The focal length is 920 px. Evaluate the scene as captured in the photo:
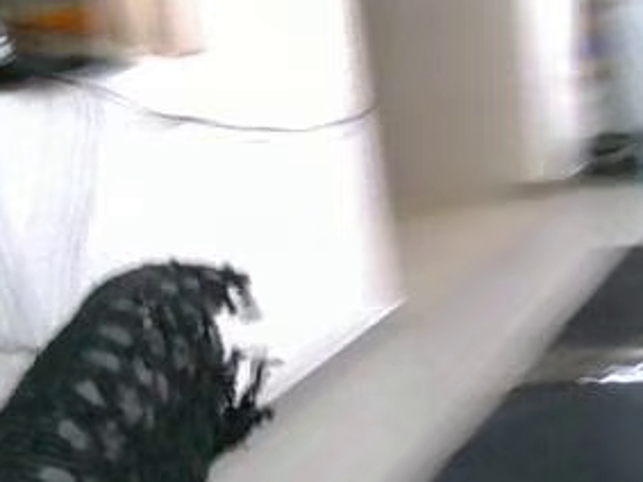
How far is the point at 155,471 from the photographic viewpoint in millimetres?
77

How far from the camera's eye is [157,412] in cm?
7.8

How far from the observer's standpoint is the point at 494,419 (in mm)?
416

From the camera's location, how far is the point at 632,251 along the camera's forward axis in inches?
22.84

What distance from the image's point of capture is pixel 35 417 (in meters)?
0.070

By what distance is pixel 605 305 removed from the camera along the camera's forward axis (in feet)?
1.666

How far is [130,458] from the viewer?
7.3cm

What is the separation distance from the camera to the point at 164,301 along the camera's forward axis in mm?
87

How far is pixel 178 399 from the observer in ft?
0.271
